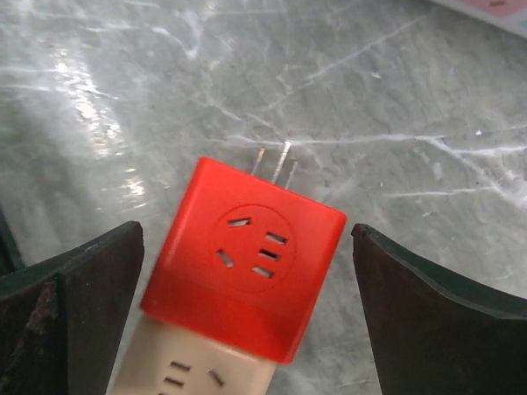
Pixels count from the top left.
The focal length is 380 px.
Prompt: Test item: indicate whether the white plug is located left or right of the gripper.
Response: Left

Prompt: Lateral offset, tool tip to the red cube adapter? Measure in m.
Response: 0.003m right

